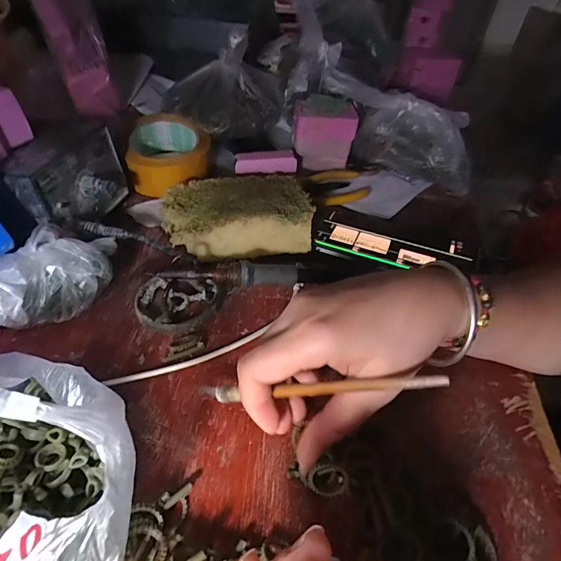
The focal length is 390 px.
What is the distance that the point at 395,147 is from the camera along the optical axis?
47.8cm

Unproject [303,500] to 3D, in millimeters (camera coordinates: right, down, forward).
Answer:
(14, 132, 232)

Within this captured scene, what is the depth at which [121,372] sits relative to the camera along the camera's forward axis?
28.8 centimetres

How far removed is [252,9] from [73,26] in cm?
30.1

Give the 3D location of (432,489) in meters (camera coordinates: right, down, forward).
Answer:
(0.091, 0.124, 0.231)

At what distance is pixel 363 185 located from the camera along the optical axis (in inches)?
19.50

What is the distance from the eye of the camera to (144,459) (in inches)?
9.66

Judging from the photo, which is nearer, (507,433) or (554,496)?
(554,496)

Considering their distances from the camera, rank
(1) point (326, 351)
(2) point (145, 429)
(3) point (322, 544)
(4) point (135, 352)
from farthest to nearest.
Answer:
(4) point (135, 352) → (2) point (145, 429) → (1) point (326, 351) → (3) point (322, 544)

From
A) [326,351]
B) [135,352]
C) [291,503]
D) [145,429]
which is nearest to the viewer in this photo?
[326,351]

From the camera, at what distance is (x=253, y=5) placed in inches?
23.41

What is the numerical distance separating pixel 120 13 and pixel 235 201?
362 mm

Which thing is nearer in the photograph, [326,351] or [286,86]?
[326,351]

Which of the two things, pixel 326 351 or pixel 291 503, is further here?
pixel 291 503

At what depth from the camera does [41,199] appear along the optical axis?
31.7 cm

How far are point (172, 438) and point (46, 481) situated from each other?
7.6 cm

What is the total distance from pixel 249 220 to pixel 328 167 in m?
0.196

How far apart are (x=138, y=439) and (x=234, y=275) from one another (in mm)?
135

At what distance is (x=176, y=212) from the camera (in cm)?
36.7

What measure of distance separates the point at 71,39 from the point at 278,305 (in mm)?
347

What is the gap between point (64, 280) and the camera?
0.299 meters

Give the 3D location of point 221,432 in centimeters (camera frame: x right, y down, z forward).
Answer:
(-3.9, 10.1, 25.9)

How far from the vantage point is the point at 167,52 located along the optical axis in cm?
55.7
